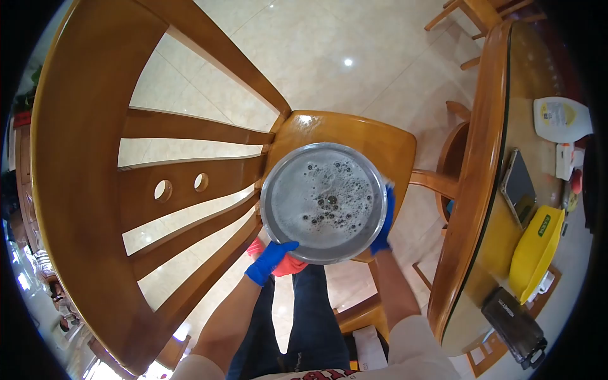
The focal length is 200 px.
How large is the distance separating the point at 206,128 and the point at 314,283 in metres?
0.57

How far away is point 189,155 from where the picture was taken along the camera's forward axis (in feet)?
3.06

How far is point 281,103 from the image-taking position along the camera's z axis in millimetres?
381

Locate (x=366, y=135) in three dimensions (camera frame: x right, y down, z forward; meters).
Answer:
(0.163, -0.140, 0.475)

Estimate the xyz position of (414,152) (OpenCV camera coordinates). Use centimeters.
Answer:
(30.9, -10.4, 47.7)

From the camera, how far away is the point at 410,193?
1.05 metres

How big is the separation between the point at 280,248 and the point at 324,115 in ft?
1.16

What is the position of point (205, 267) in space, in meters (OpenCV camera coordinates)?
(-0.184, 0.148, 0.314)

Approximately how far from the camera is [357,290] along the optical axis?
1.11 meters

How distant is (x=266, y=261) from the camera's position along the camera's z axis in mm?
418

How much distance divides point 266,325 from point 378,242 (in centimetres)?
46.3

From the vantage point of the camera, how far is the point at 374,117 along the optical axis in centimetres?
86.3

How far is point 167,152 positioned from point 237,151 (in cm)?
46.0

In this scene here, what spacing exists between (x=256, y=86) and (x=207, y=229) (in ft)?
0.81

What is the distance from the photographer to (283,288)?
1156mm

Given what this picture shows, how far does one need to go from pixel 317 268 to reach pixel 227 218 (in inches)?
18.22

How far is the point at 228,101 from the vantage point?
81.2cm

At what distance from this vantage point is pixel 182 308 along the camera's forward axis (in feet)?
0.71
